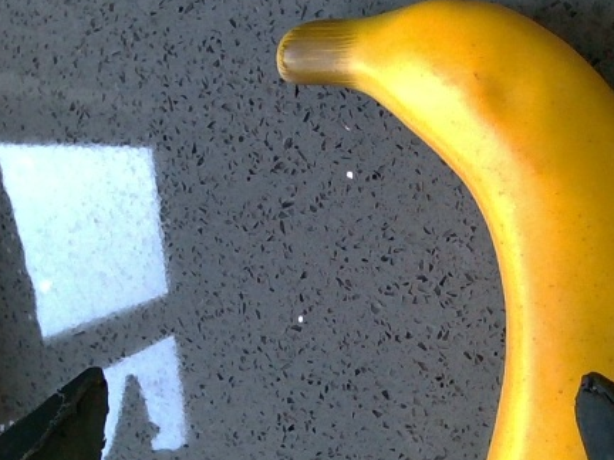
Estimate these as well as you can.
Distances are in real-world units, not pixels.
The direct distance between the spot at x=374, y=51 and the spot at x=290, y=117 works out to 4.3 centimeters.
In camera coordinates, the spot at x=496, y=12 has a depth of 13.5 centimeters.
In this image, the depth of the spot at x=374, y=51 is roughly 14.8 centimeters.
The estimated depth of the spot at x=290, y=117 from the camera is 18.4 centimeters.
